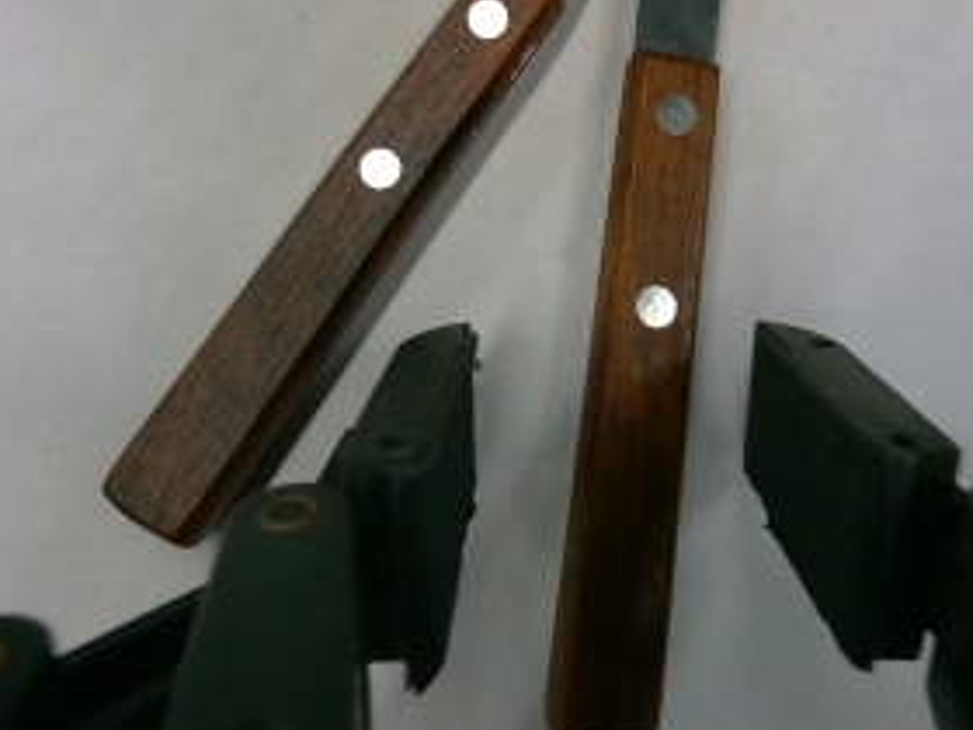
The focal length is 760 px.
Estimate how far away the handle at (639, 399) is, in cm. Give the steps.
Actual size ≈ 1.4 cm
Endpoints: (586, 395), (686, 404)
Size in pixels = sqrt((686 - 586)^2 + (404 - 395)^2) = 100 px
Distance = focal length * actual size / size in pixels = 760 * 1.4 / 100 = 10.6 cm
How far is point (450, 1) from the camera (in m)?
0.119
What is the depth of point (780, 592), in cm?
11.4
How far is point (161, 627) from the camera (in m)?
0.063
